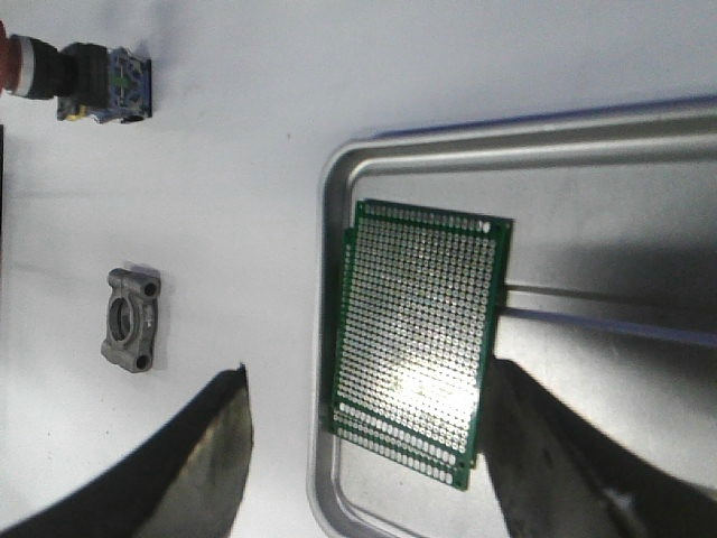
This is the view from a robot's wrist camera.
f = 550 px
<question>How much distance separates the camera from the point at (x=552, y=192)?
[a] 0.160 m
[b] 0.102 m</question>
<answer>[a] 0.160 m</answer>
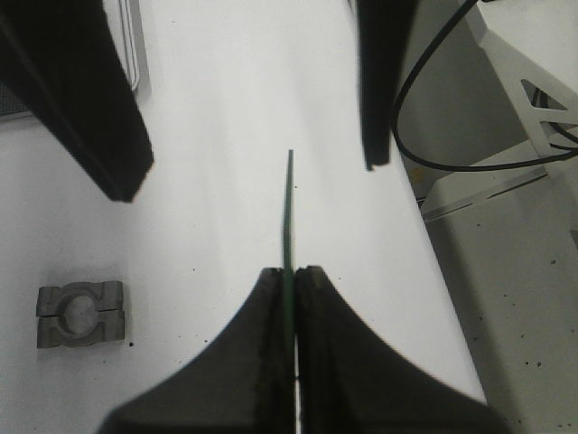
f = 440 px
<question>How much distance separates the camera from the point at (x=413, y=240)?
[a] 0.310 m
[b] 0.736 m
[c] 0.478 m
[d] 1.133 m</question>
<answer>[a] 0.310 m</answer>
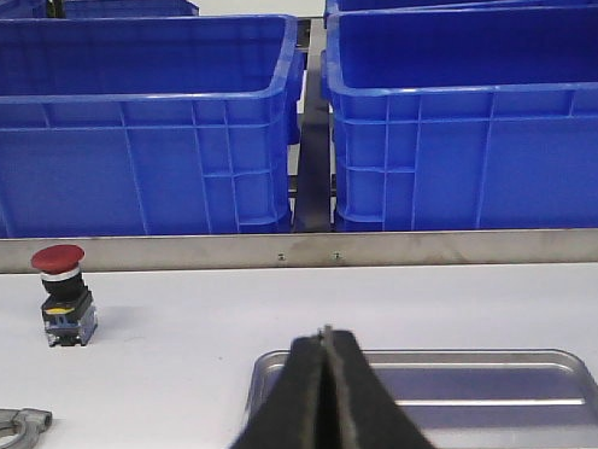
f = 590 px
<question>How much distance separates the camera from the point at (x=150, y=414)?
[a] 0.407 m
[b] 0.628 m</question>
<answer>[a] 0.407 m</answer>
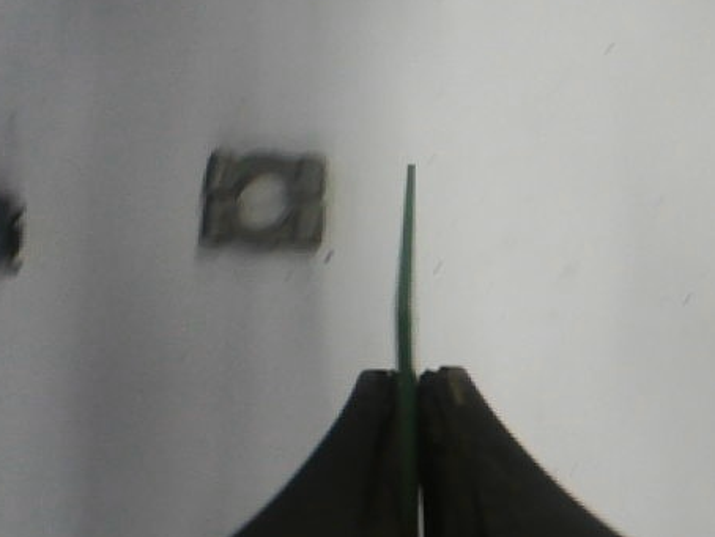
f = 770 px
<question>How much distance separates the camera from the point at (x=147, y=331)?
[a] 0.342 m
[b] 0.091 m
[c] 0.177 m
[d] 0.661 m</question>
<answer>[a] 0.342 m</answer>
